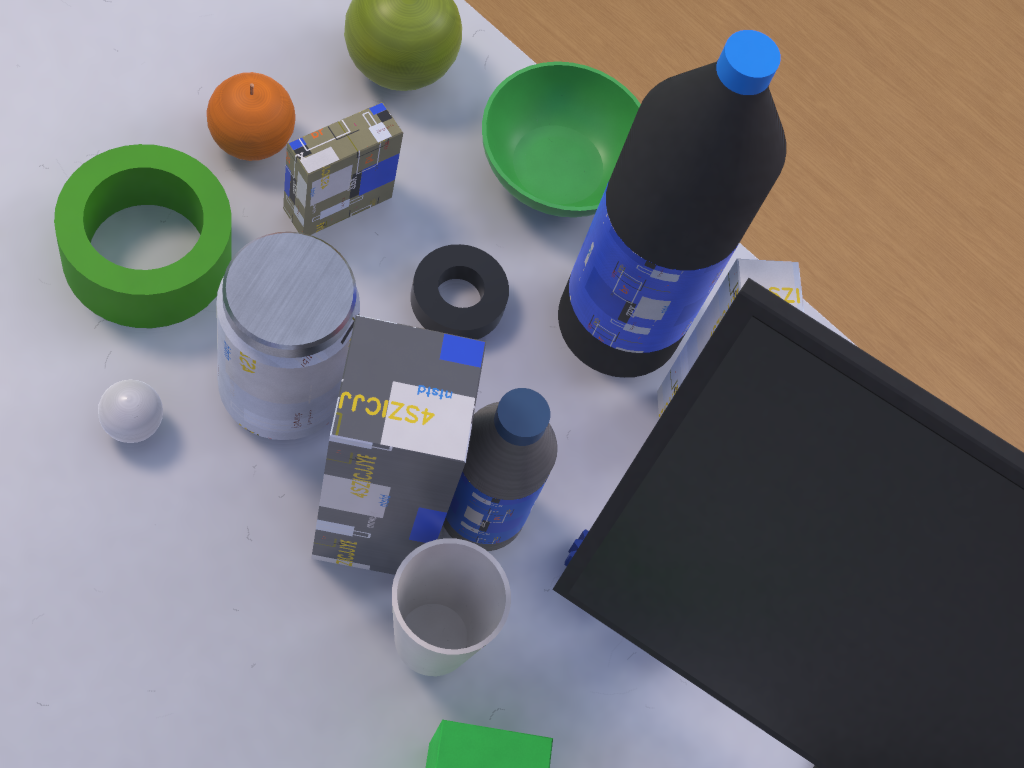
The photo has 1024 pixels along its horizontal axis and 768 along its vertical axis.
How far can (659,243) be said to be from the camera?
3.025 ft

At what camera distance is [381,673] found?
0.97 metres

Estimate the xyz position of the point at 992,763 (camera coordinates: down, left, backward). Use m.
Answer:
(0.186, -0.235, -0.775)

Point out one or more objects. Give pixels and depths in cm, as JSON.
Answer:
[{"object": "bowl", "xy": [557, 135], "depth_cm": 115.1}, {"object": "jar", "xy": [284, 334], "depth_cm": 90.5}]

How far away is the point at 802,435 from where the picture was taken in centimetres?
63.9

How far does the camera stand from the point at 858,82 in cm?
229.3

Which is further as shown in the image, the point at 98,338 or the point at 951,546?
the point at 98,338

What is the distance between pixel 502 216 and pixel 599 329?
13.5 centimetres

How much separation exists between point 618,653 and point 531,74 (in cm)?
41.5

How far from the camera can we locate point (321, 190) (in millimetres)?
1041

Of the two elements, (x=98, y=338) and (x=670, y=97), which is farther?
(x=98, y=338)

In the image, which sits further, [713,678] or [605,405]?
[605,405]

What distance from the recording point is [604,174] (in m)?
1.14

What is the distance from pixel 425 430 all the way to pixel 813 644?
224mm

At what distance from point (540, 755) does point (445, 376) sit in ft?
0.76

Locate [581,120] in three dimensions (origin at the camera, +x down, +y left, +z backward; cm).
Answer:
(-19.2, -5.1, -115.3)

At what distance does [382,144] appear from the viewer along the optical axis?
1.03 meters

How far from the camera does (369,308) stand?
3.522ft
